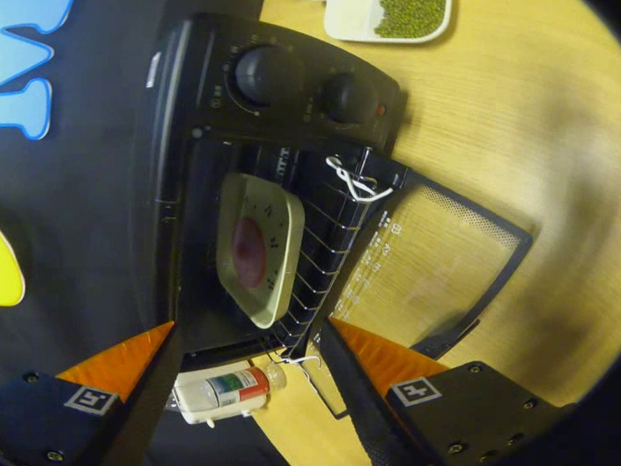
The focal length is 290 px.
Input: Roughly how far is the oven door seen at 427,264 from pixel 120,233 in the actual scene in centimeters?
Output: 50.4 centimeters
Input: What's the distance to the oven door seen at 427,264 from the camera position in centimeters?
Output: 19.4 centimeters
Input: Please tell me whether pixel 281,103 or pixel 45,116 is farther from the camera.
Output: pixel 45,116
Input: Report the point-to-point distance between pixel 45,116 and pixel 368,334. Give it in centimeters.
Output: 49.7 centimeters
